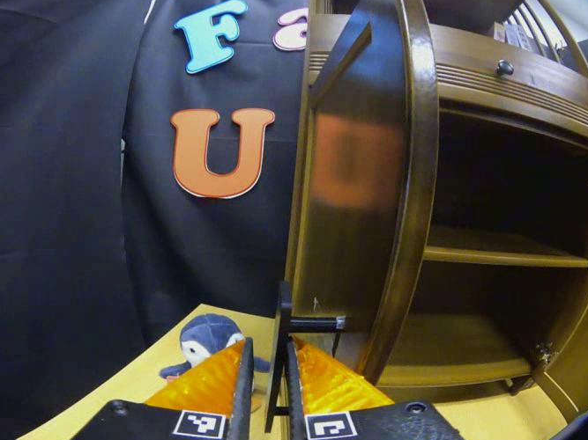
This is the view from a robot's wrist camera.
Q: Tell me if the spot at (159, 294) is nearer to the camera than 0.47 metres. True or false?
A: False
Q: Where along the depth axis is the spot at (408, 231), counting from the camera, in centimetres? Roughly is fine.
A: 11
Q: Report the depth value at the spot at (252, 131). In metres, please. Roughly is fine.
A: 0.69
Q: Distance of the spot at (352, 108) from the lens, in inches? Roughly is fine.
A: 7
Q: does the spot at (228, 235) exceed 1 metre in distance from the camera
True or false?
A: False
